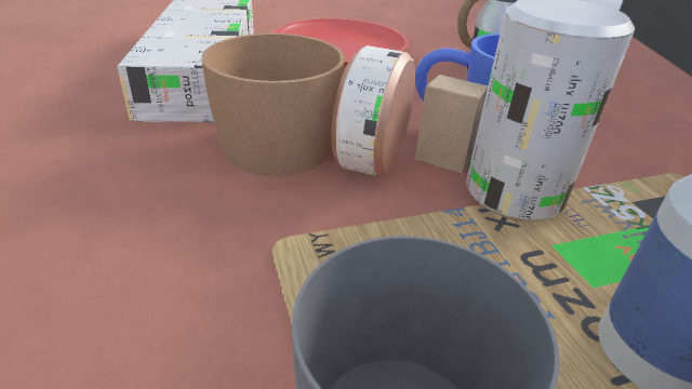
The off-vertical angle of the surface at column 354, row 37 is 89 deg.
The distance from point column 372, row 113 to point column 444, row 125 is 72 mm.
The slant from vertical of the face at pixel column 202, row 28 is 90 deg.
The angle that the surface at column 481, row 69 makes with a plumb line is 3 deg.
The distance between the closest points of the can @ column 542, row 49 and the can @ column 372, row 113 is 52 mm.
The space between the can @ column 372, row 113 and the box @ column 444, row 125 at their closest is 11 mm.
